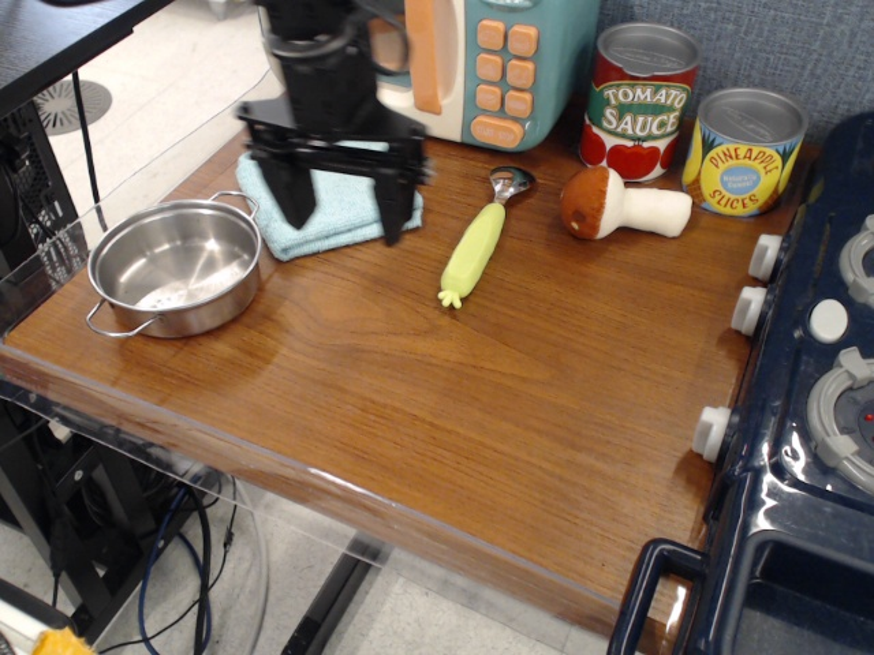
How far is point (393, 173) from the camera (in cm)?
39.5
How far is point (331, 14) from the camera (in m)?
0.354
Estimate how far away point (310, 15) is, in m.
0.352
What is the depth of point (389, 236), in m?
0.429
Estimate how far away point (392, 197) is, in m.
0.406
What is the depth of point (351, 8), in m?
0.359
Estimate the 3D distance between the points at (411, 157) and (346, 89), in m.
0.046
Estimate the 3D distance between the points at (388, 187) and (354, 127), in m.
0.032
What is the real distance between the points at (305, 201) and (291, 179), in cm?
2.1
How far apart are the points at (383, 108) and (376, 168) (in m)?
0.030
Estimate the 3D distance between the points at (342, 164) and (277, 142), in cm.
3.6
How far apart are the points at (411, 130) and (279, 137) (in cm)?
7.5
